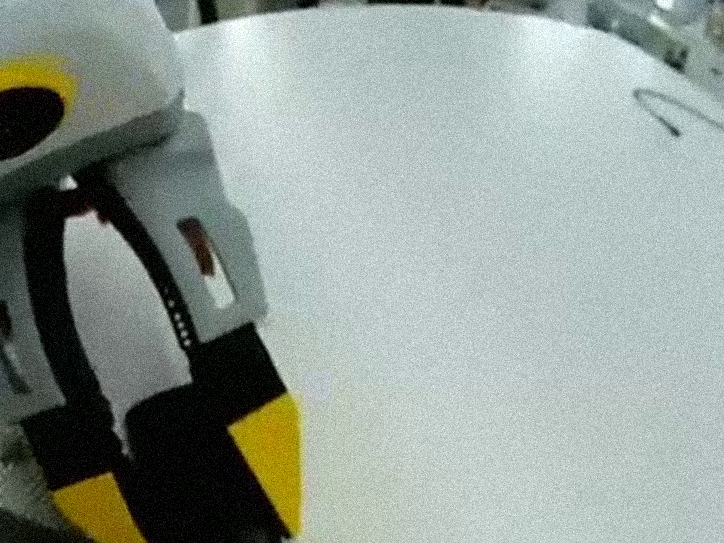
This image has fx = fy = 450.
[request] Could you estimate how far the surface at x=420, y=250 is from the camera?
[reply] 23.6 cm.
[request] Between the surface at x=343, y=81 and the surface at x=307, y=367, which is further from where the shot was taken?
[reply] The surface at x=343, y=81.
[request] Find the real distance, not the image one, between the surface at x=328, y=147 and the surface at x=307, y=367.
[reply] 17.7 cm.
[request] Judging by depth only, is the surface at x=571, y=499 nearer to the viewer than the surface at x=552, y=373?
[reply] Yes.
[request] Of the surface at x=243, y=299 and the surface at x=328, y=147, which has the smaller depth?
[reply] The surface at x=243, y=299.
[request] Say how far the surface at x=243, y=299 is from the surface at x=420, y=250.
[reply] 13.2 cm.
